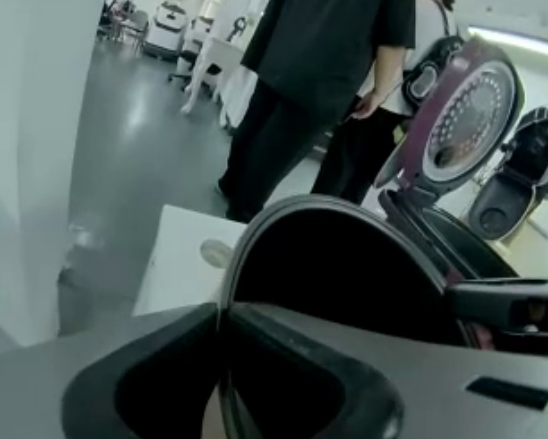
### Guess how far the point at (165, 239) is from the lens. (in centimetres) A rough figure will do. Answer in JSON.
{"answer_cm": 38}

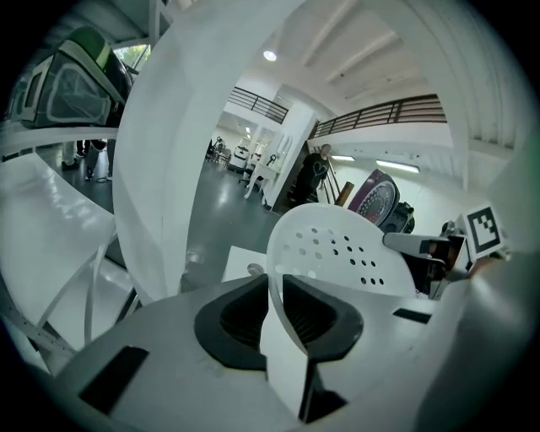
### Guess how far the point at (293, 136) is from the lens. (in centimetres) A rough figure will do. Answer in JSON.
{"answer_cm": 244}

